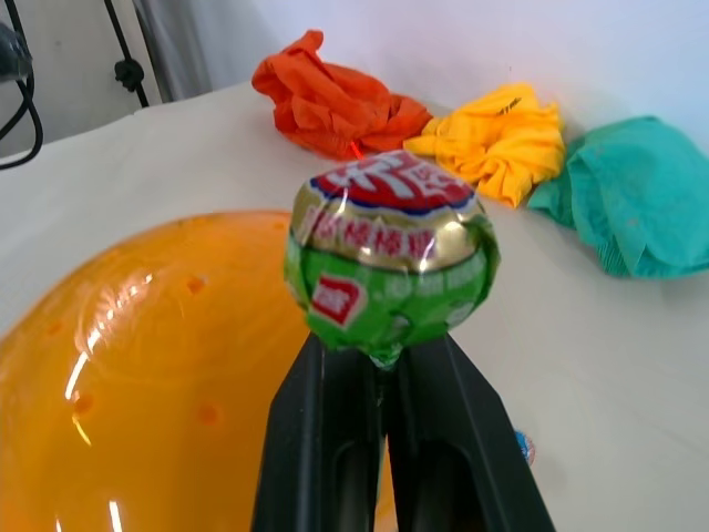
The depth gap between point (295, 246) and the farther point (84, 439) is 43 millimeters.
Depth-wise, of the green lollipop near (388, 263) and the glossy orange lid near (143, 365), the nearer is the green lollipop.
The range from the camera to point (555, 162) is 525 millimeters.
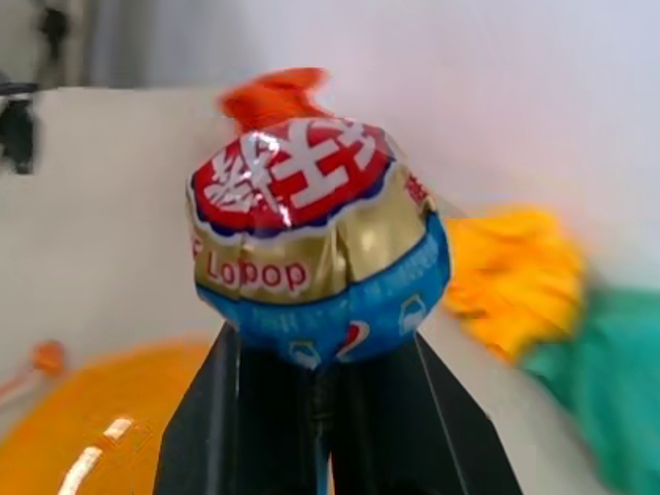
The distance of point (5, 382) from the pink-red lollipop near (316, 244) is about 421 millimeters.
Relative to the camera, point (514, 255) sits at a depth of 659 millimeters.
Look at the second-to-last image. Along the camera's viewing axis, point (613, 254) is 425 millimeters out.
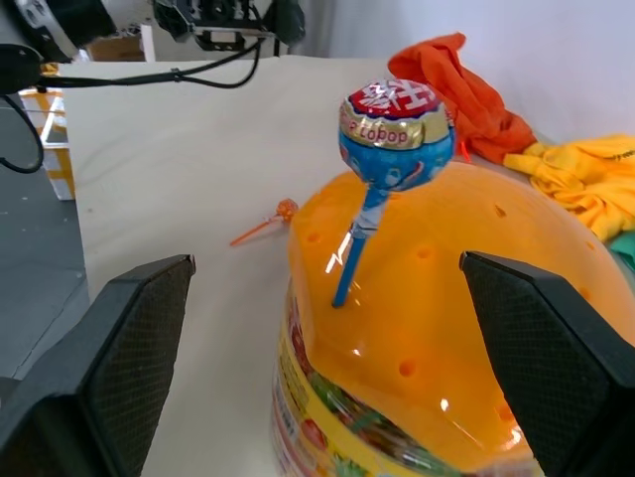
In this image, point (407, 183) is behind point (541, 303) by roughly 26 millimeters.
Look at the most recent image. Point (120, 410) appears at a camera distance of 63 millimeters.
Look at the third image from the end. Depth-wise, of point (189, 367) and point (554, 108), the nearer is point (189, 367).
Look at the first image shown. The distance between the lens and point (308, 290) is 61 millimeters.
